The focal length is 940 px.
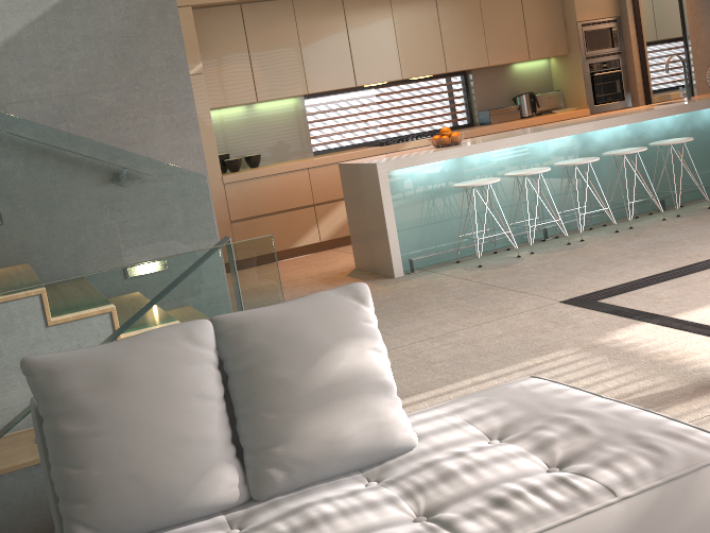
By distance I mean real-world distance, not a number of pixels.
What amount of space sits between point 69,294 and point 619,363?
8.29 ft

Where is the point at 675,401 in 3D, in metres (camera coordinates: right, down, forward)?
(1.28, 0.54, 3.75)

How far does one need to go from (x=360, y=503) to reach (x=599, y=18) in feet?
29.2

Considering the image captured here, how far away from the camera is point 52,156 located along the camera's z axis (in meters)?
4.96

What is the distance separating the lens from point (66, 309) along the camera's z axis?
300 cm

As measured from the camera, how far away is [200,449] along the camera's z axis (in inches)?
96.5

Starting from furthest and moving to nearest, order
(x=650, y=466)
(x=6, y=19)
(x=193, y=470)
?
(x=6, y=19) → (x=193, y=470) → (x=650, y=466)

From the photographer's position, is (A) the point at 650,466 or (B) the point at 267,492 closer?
(A) the point at 650,466

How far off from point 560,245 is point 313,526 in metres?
5.47

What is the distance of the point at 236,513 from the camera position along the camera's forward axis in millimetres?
2498

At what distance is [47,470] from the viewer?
97.8 inches

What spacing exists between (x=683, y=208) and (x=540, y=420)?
6.01 m

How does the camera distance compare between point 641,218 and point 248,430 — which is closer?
point 248,430

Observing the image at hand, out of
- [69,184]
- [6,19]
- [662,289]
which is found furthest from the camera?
[6,19]

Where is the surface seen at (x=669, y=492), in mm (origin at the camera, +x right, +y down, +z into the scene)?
(738, 529, 2216)

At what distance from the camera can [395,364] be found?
495 centimetres

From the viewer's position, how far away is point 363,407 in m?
2.59

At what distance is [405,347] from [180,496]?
9.54 feet

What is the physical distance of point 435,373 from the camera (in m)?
4.68

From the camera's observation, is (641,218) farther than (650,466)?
Yes

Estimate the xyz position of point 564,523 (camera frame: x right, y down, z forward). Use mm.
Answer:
(467, 572, 2119)

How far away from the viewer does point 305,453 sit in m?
2.53

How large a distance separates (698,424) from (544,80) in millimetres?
7742
